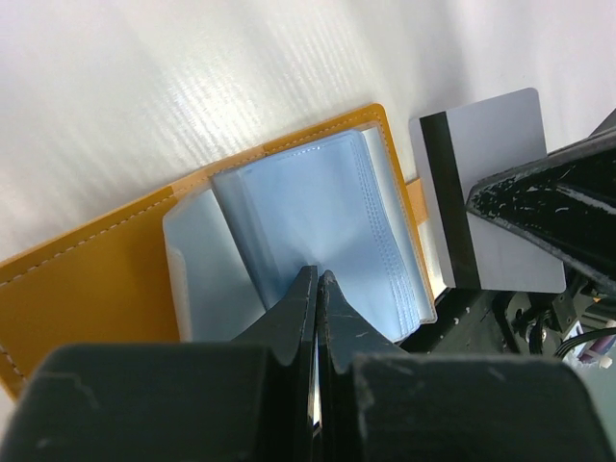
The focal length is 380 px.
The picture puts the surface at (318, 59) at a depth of 147 mm.
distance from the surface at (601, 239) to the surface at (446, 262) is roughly 67 mm
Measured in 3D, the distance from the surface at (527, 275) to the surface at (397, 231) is 59 mm.
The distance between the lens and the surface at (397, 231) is 164 mm.
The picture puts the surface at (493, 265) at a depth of 169 mm.
